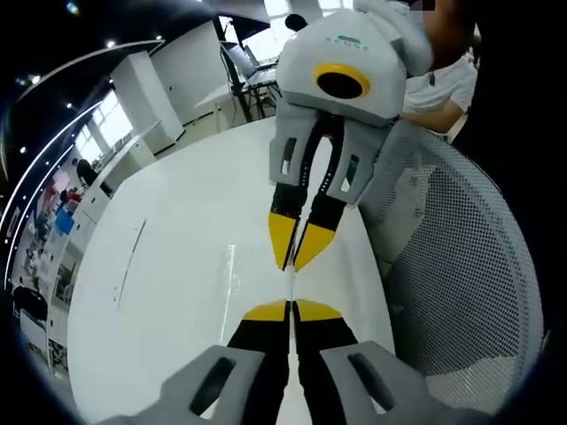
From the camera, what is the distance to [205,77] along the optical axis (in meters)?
3.107

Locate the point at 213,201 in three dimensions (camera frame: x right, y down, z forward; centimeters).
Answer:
(-18.2, -3.0, 42.4)

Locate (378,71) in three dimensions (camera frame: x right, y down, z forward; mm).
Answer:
(43, -69, 63)

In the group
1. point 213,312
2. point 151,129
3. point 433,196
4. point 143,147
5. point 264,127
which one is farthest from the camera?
point 151,129

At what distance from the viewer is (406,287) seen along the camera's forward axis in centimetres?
21.0

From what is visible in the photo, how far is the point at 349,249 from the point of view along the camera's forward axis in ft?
0.883

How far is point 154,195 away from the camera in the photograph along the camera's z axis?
21.83 inches

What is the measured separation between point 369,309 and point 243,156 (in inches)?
19.69

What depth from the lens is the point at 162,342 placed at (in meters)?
0.221

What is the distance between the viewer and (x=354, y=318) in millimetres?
205

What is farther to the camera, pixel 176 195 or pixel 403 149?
pixel 176 195

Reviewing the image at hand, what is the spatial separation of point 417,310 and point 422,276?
0.047 meters

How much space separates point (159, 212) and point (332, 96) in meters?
0.565

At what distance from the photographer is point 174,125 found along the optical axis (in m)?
3.208

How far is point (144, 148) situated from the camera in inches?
90.42

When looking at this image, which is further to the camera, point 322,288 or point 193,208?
point 193,208

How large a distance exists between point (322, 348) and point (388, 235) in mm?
237

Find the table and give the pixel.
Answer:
(177, 266)
